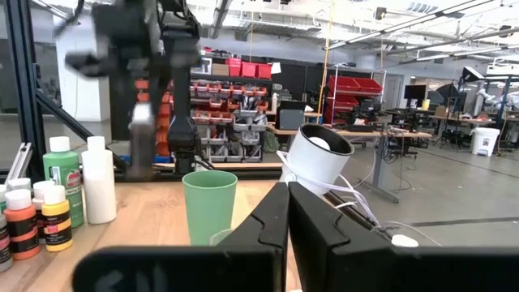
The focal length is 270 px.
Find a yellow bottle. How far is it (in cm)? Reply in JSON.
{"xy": [54, 207], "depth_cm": 39.8}
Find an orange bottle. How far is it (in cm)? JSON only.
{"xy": [20, 211], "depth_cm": 37.7}
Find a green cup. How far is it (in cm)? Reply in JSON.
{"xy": [213, 201], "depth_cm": 38.6}
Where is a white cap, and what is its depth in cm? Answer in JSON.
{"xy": [58, 142], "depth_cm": 44.9}
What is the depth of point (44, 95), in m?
0.629
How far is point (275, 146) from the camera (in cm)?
370.6
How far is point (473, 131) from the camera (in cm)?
497.5
